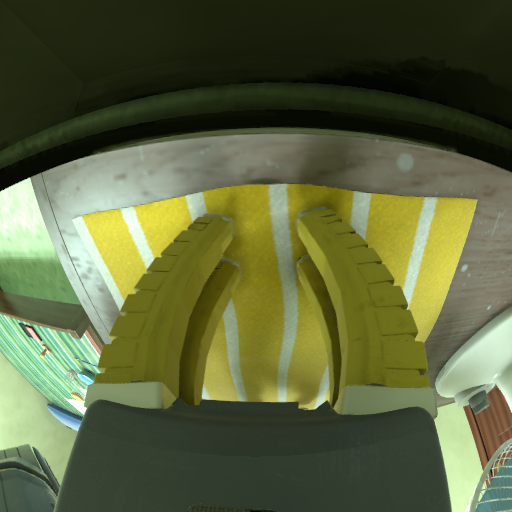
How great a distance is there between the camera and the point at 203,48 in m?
0.27

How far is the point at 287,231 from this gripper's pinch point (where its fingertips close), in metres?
0.02

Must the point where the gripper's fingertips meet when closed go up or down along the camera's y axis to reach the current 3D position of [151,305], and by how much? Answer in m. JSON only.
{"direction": "down", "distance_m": 0.022}

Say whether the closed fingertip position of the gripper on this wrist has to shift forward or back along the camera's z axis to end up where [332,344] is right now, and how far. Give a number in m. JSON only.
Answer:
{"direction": "back", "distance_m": 0.047}

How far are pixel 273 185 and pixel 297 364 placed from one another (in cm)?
18.0

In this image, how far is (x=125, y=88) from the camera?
474 millimetres

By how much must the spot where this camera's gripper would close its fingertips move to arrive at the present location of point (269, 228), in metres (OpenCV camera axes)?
(0.002, -0.013, 0.011)

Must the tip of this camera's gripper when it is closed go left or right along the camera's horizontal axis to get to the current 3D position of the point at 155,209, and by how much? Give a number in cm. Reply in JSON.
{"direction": "left", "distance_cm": 7.1}

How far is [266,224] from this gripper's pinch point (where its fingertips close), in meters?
0.02

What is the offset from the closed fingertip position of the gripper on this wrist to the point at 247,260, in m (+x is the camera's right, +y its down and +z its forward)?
(-0.012, 0.007, 0.025)

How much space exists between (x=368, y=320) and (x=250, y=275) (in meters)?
0.11

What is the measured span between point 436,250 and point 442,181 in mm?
54

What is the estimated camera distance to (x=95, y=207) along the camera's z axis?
157 mm

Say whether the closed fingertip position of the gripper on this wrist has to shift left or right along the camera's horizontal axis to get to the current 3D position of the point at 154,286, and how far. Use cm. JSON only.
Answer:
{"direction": "left", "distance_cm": 4.5}

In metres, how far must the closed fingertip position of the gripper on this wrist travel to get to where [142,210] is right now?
0.09

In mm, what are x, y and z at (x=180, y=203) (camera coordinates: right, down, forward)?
(-47, -33, 151)

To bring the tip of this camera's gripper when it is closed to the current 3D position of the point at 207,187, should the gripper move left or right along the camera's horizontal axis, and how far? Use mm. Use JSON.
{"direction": "left", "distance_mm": 35}

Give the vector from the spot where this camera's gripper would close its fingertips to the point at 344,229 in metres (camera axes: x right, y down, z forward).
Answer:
(0.035, -0.008, -0.034)

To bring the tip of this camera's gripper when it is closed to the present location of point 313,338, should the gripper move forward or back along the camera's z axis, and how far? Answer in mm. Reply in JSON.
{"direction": "forward", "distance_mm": 67}

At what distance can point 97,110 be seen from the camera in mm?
787
